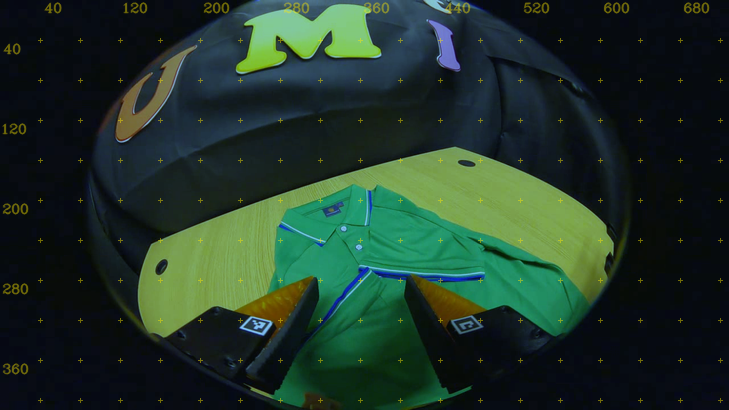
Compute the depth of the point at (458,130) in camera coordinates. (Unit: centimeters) Approximately 54.6 centimetres
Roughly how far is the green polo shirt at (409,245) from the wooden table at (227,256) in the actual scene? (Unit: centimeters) Approximately 27.9 centimetres
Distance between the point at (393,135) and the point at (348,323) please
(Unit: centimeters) Approximately 46.8 centimetres
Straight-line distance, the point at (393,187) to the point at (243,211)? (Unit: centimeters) Approximately 32.3 centimetres
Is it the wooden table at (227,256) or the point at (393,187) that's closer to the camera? The wooden table at (227,256)
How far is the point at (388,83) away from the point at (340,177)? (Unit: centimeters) Approximately 29.9 centimetres
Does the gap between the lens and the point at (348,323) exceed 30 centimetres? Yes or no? No
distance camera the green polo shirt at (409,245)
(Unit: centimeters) Approximately 22.2 centimetres
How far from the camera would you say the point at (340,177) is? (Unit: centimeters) Approximately 41.3 centimetres
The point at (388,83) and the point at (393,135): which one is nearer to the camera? The point at (388,83)
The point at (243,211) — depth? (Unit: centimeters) Approximately 32.9 centimetres
